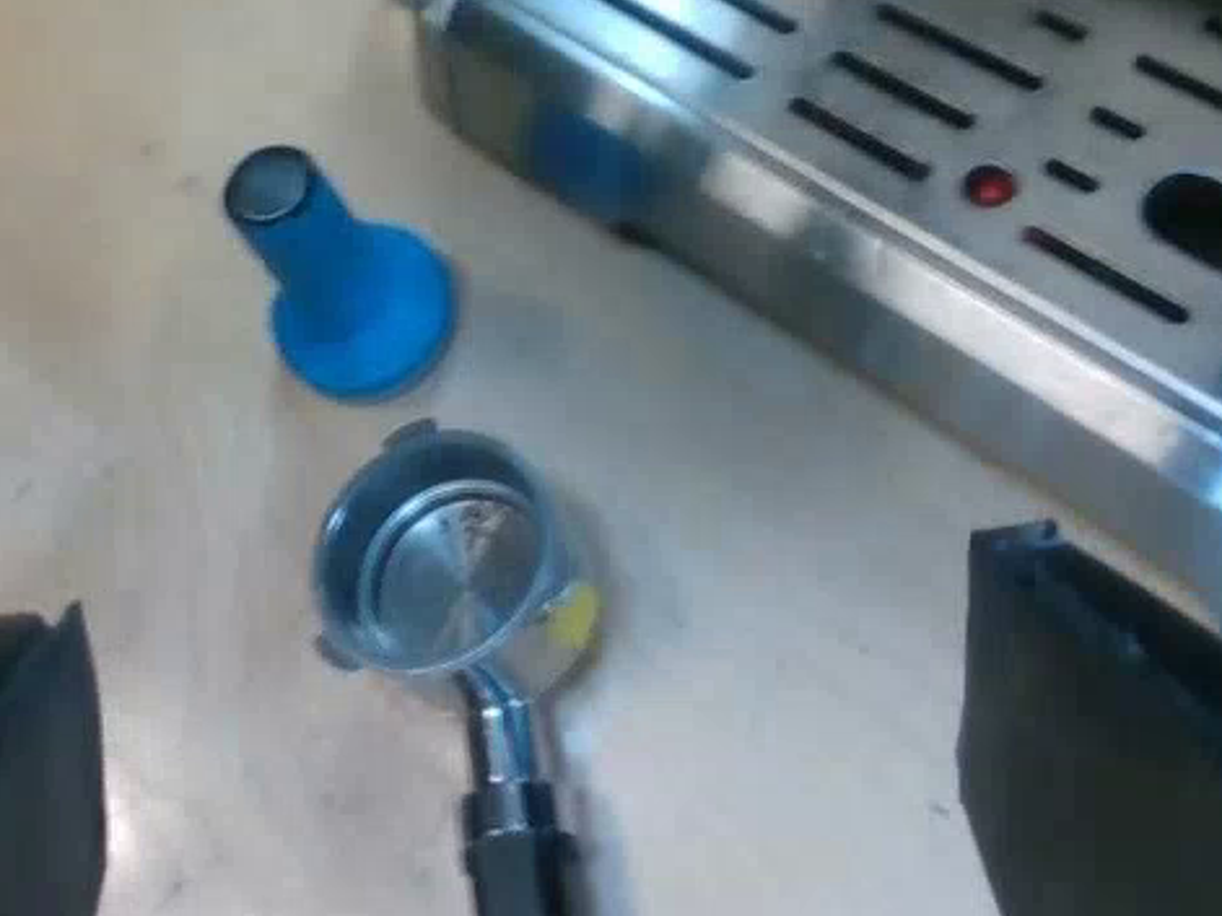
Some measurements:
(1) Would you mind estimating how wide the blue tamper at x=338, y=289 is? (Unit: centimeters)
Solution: 4.3
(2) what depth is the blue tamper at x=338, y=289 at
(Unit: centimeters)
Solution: 39.2
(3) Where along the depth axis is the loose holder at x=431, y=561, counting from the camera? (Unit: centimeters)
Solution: 37.4
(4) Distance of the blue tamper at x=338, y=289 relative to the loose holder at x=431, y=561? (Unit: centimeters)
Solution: 7.1
